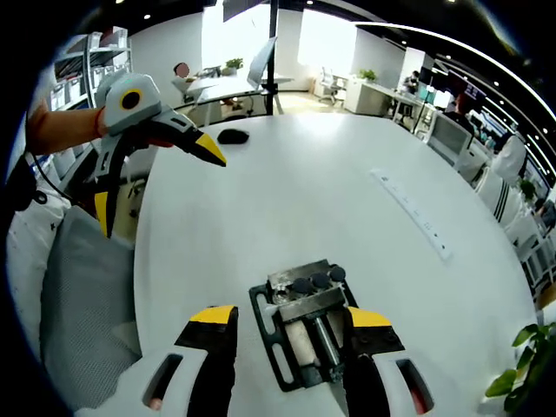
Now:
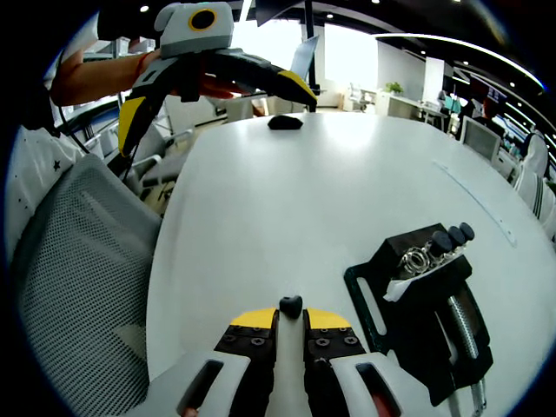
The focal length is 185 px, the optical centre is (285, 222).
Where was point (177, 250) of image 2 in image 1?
[148, 272]
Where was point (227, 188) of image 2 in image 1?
[178, 217]
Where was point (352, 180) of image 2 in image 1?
[275, 206]
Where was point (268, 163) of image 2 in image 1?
[210, 189]
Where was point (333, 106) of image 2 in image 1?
[303, 90]
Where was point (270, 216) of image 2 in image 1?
[206, 245]
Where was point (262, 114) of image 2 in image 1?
[230, 100]
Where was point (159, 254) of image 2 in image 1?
[137, 275]
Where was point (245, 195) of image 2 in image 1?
[190, 225]
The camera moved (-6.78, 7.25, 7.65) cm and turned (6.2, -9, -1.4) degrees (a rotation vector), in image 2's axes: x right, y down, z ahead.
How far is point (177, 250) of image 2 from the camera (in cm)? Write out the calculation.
In image 1: (148, 272)
Lens distortion: too large to triangulate
Depth by eye ≈ 18.6 cm
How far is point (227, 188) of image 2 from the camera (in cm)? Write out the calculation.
In image 1: (178, 217)
Lens distortion: too large to triangulate
Depth by eye ≈ 26.6 cm
